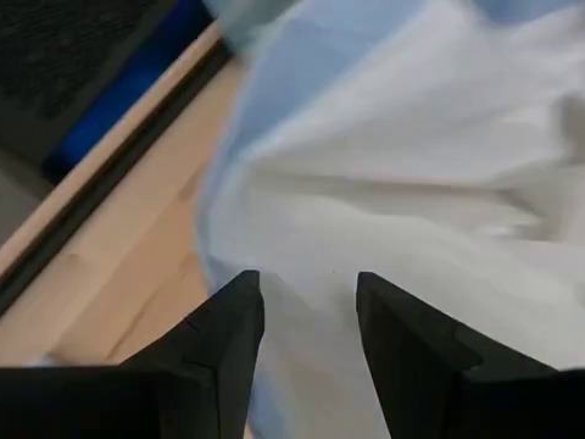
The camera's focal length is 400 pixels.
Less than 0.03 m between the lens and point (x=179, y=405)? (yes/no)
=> No
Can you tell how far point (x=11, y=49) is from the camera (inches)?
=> 21.7 in
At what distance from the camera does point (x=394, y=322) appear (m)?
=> 0.082 m
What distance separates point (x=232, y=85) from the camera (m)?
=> 0.453 m
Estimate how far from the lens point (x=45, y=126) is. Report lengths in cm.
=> 53.8 cm
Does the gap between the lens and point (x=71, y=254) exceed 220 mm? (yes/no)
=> Yes
